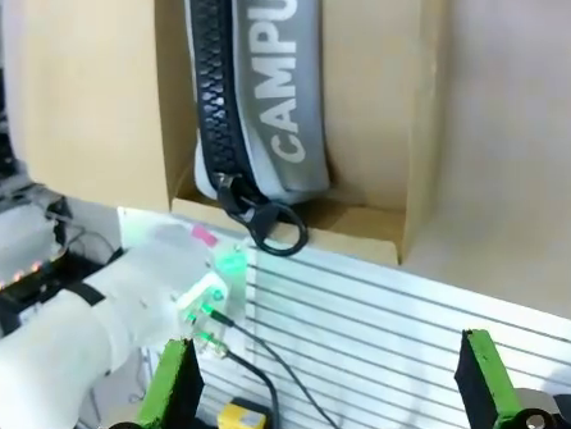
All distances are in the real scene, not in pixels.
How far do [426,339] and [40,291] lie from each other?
1855 mm

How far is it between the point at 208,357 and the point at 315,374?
0.193 m

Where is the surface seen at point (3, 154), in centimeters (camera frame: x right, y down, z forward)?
(-137.4, -30.2, 197.9)

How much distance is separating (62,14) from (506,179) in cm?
38.1

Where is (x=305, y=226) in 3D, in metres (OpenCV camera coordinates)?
(0.013, 0.007, 0.296)

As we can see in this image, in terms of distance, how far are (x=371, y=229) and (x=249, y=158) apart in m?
0.094

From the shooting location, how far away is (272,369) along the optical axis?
67.6 cm

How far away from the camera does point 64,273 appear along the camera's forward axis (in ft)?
6.765

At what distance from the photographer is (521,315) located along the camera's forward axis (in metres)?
0.468

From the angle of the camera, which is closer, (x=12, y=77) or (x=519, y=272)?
(x=519, y=272)

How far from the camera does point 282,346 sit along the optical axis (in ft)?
2.135

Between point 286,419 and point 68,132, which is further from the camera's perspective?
point 286,419

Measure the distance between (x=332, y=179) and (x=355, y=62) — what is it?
9.5 cm

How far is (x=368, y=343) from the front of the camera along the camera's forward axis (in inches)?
22.87

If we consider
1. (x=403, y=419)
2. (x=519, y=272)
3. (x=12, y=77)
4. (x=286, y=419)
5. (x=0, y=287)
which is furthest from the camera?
(x=0, y=287)

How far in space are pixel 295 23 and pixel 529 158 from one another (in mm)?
189

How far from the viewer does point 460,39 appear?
28.8 centimetres

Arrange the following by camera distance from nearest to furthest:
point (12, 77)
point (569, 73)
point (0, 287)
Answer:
point (569, 73), point (12, 77), point (0, 287)

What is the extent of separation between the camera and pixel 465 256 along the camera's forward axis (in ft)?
1.117

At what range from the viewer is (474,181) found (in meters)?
0.318

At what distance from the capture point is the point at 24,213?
2038 mm

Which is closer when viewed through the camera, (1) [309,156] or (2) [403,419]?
(1) [309,156]

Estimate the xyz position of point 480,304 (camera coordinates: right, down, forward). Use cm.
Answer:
(22.0, 10.0, 48.9)
